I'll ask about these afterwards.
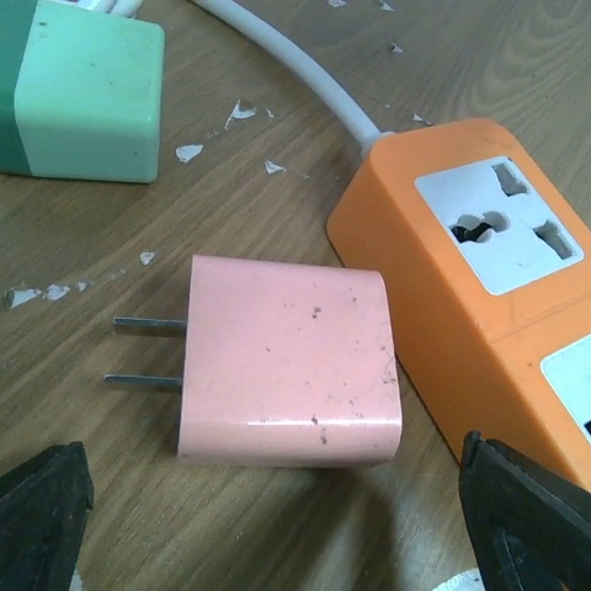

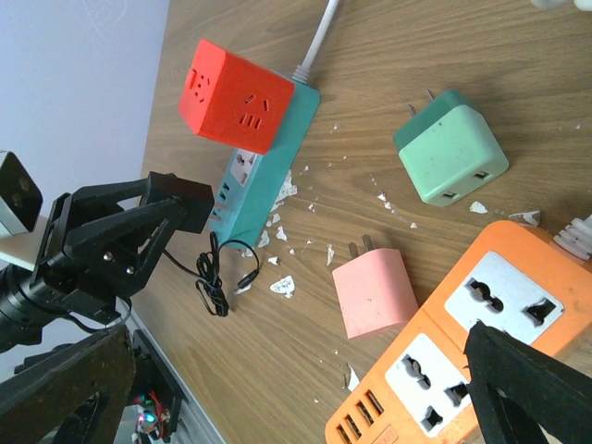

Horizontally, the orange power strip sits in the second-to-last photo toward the right.
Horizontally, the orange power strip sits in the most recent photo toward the right.
